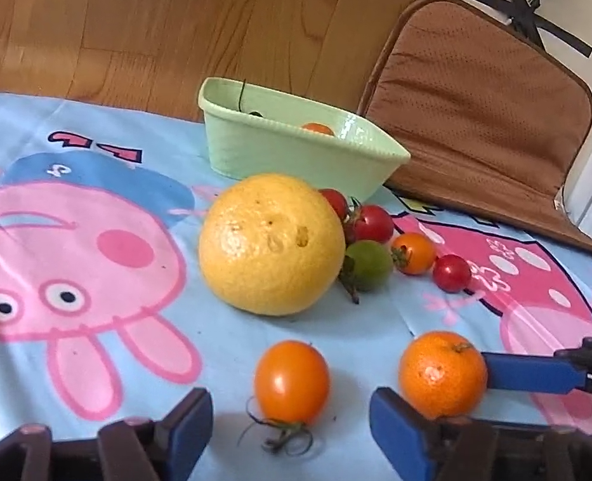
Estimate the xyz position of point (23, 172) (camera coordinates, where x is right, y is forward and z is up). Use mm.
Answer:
(-180, 275, 49)

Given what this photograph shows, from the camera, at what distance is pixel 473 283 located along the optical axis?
0.331m

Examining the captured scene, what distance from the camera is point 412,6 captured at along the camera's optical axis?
1.680 ft

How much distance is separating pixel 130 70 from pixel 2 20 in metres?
0.171

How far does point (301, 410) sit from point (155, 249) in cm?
12.8

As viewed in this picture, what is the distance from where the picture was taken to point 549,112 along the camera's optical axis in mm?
615

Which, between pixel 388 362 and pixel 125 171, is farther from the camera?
pixel 125 171

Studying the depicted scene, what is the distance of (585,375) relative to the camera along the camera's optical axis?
0.637 ft

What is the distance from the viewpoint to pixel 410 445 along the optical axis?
0.348 ft

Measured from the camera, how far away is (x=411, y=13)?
0.517 metres

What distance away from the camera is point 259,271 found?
198mm

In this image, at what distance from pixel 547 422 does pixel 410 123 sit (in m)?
0.437

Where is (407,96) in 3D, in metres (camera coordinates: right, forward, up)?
(0.138, 0.565, 0.182)

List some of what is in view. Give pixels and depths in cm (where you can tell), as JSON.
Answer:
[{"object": "orange fruit", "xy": [318, 129]}, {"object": "pale green tub", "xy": [292, 150], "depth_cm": 34.9}, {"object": "big yellow citrus", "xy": [272, 243], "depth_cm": 19.9}, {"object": "orange tomato", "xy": [291, 382], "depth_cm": 16.5}]

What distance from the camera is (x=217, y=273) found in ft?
0.675

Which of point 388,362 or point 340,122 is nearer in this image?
point 388,362

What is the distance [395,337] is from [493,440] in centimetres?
15.9

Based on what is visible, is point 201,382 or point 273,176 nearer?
point 201,382
